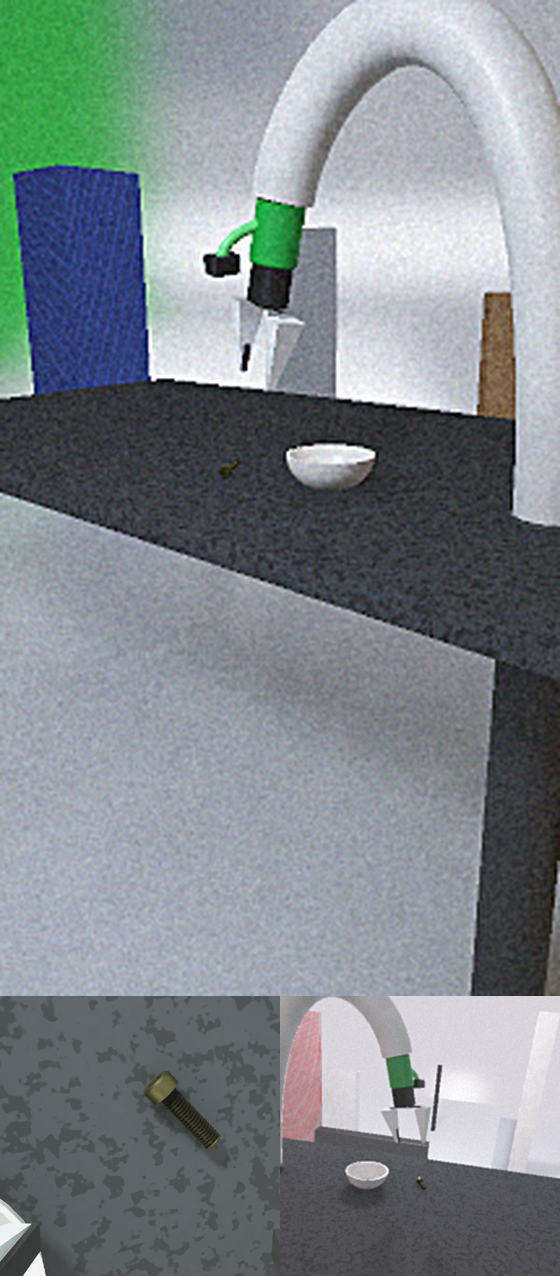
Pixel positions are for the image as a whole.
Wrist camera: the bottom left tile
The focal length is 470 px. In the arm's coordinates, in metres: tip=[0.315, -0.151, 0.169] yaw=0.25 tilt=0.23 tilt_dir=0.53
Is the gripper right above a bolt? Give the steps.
Bolt: pixel (181, 1108)
Spot straight below the gripper: (122, 1153)
Gap right in the image ≈ 0.031 m
Gap up in the image ≈ 0.027 m
Image right, in the arm's axes = (cos(yaw), sin(yaw)) = (cos(0.25), sin(0.25)) = (0.969, 0.247)
Image up, in the arm's axes = (-sin(yaw), cos(yaw)) = (-0.247, 0.969)
Move = gap right × image right + gap up × image up = 0.031 × (0.969, 0.247) + 0.027 × (-0.247, 0.969) = (0.023, 0.034) m
Goal = tip + move = (0.315, -0.151) + (0.023, 0.034) = (0.338, -0.117) m
Distance to move = √(0.023² + 0.034²) = 0.041 m
Lined up (within 0.02 m)? 0.041 ≥ 0.02, so no
